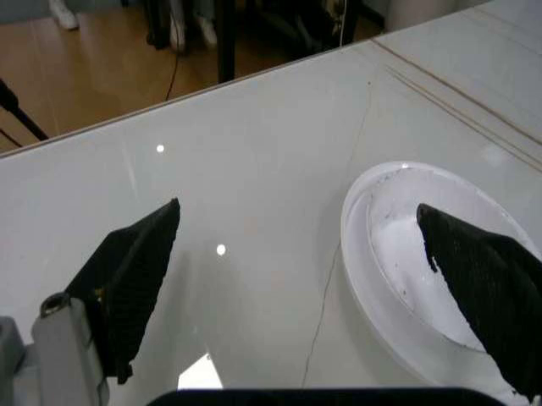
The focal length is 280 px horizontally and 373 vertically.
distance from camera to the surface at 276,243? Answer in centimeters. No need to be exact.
13 cm.

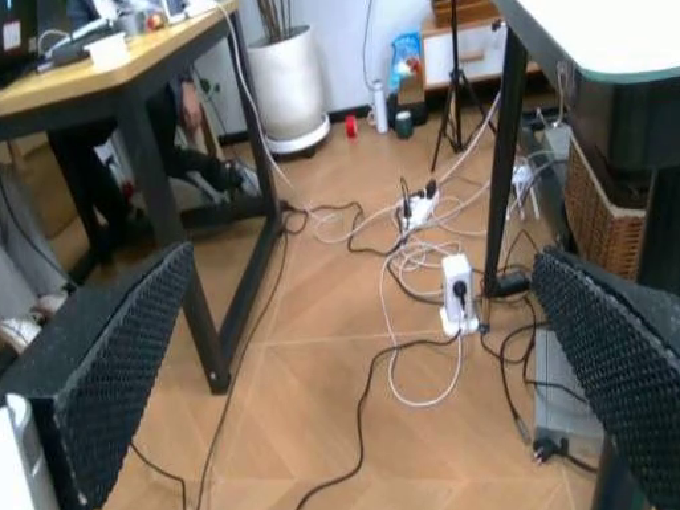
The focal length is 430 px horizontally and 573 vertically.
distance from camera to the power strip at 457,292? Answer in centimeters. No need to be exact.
118 cm.

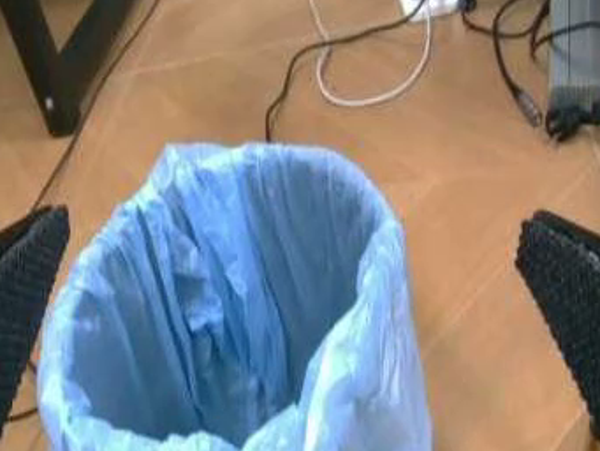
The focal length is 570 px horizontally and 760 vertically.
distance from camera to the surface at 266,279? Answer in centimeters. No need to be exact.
48 cm.

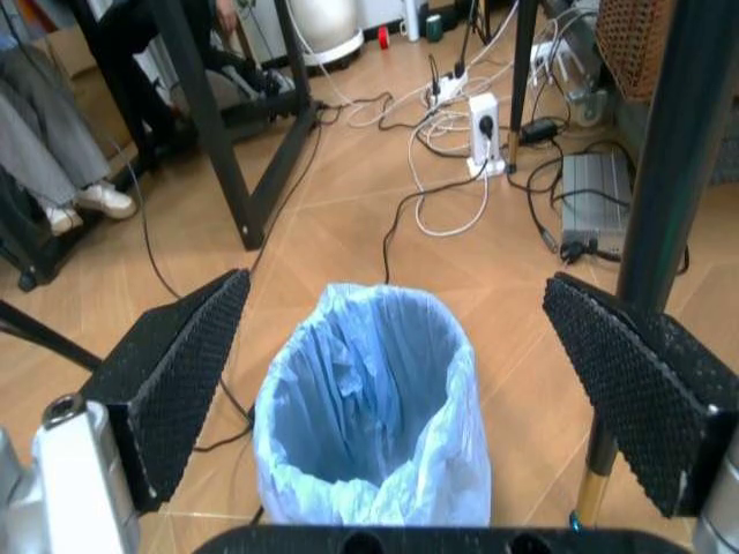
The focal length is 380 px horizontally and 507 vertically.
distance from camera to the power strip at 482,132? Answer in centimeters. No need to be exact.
101 cm.

